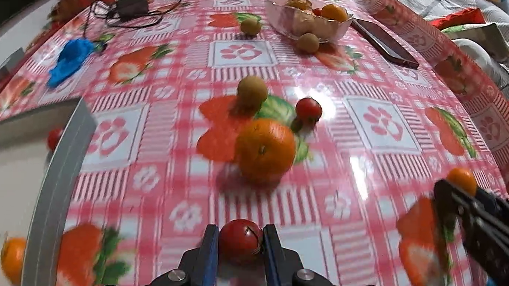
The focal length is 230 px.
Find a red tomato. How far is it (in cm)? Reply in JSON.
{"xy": [240, 237], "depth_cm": 10.7}
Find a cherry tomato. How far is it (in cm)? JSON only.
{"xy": [309, 110], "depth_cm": 16.2}
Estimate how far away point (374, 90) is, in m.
0.207
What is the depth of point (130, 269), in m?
0.115
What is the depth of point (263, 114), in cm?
17.9
